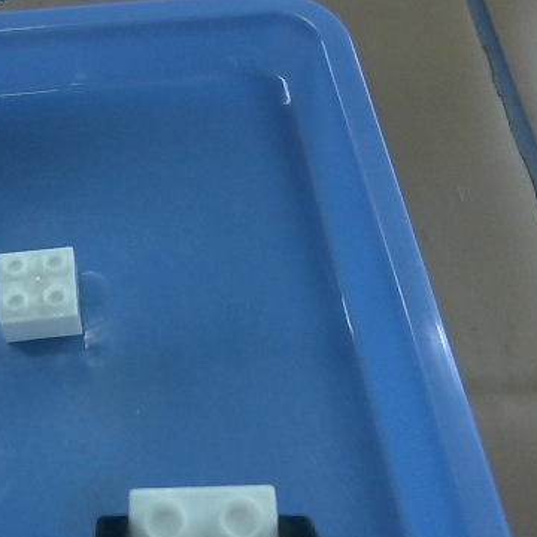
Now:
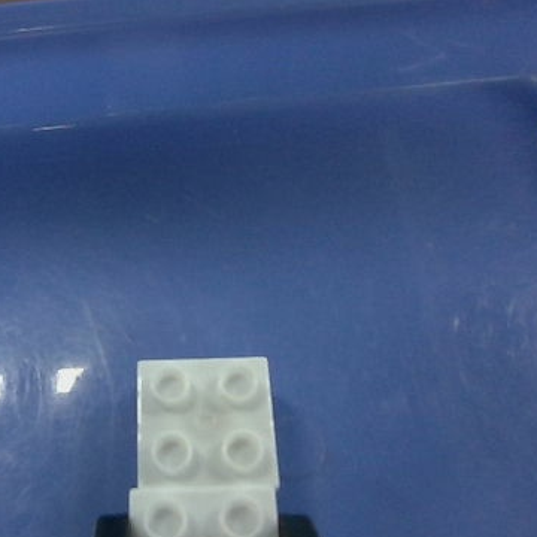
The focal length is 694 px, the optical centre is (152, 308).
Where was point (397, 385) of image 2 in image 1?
[157, 254]
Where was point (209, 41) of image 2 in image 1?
[56, 45]
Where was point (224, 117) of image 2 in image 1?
[71, 94]
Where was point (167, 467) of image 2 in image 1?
[7, 286]
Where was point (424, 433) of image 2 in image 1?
[169, 279]
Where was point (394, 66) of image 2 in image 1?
[180, 62]
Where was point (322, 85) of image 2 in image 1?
[135, 74]
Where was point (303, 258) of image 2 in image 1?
[111, 182]
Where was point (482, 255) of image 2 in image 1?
[220, 180]
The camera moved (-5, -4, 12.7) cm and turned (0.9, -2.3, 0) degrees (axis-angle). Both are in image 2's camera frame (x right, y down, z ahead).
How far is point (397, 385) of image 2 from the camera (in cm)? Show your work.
Match in image 1: (157, 254)
Lens distortion: small
With the camera's turn undone = (157, 254) rotated by (-0.9, 2.3, 0) degrees = (185, 265)
Parallax in x = 185 - 397 = -212 px
Pixels from centre = 185 - 152 = 33 px
Depth = (focal length × move right - pixels from centre × move ahead) / parallax = (694 × (-5) - 33 × 12.7) / (-212) = (-3470 - 419.1) / (-212) = -3889.1 / (-212) = 18.3 cm
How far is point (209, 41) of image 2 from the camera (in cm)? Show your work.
Match in image 1: (56, 45)
Lens distortion: small
With the camera's turn undone = (56, 45) rotated by (-0.9, 2.3, 0) degrees = (85, 59)
Parallax in x = 85 - 209 = -124 px
Pixels from centre = 85 - 152 = -67 px
Depth = (focal length × move right - pixels from centre × move ahead) / parallax = (694 × (-5) - (-67) × 12.7) / (-124) = (-3470 - (-850.9)) / (-124) = -2619.1 / (-124) = 21.1 cm
